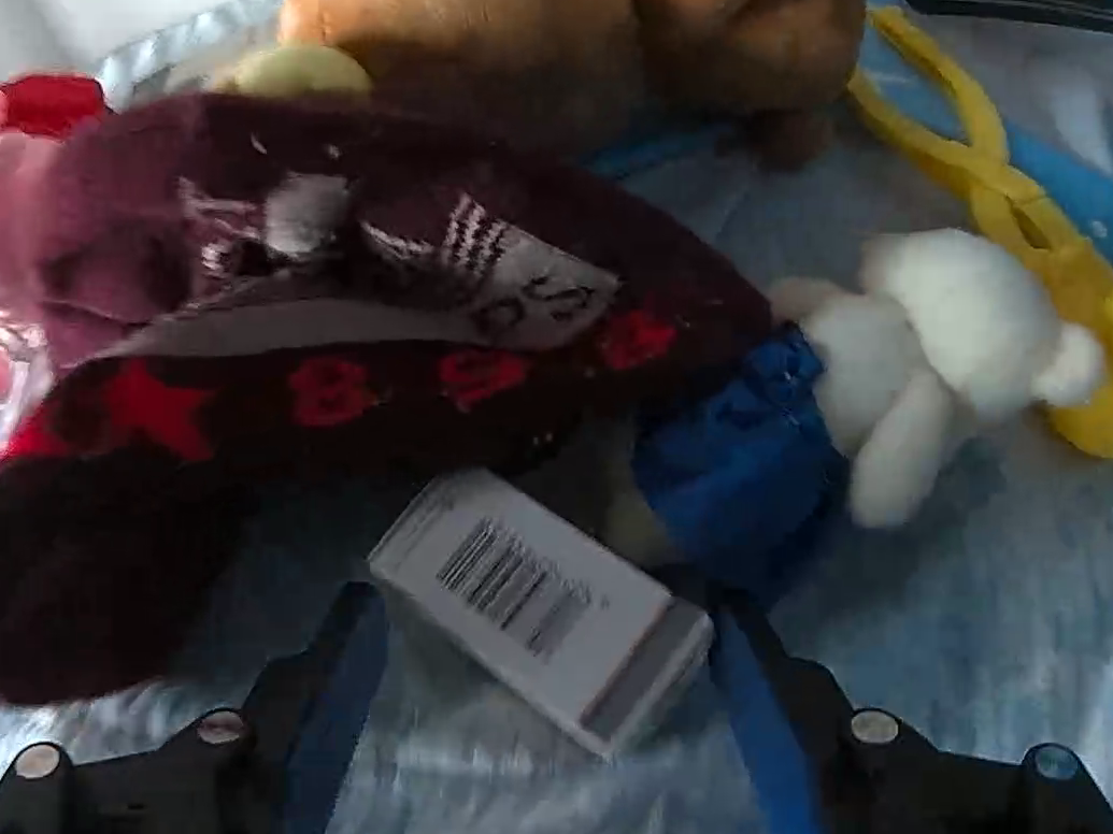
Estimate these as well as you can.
Prompt: Should someone behind the camera, looking the same way, grab the white plush with their right or left hand to avoid reaching across their body?
Response: right

Prompt: Suppose a robot must pull the maroon knit hat, not push it, so it ends up further off-centre in the image. Which side of the maroon knit hat should the gripper hold, left or right?
Response: left

Prompt: In which direction, leftward or rightward from the camera, would a sideways sweep of the barcode bring it into contact with the maroon knit hat?
Response: leftward

Prompt: If this photo were printed on thin paper and held up to a light, would the barcode look to the left or right of the white plush when seen from the back?
Response: right

Prompt: With scissors working down from the picture's top, which of the barcode or the white plush do they reach first?
Response: the white plush

